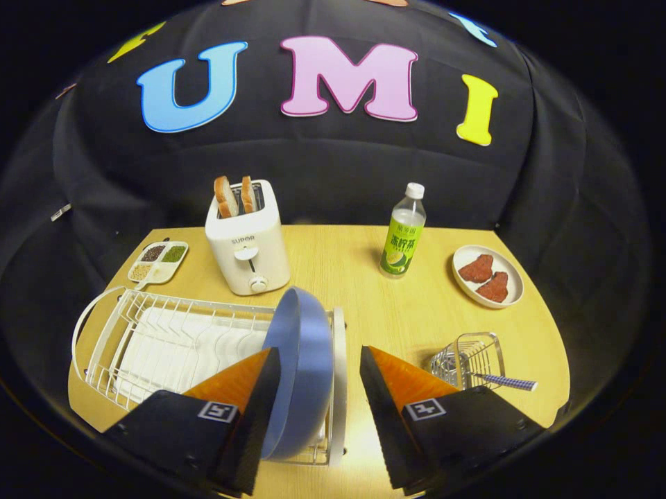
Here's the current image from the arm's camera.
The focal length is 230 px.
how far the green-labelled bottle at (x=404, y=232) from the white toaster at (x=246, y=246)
25.6 cm
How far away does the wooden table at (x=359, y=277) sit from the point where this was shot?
45.8 cm
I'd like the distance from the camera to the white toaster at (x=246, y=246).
31.5 cm
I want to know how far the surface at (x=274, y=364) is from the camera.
11.8 cm
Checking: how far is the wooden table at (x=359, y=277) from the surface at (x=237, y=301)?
24.4 cm
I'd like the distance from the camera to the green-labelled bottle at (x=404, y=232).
37.4 cm
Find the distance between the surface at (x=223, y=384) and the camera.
8.2 cm
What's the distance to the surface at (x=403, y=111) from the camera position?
46.0 cm
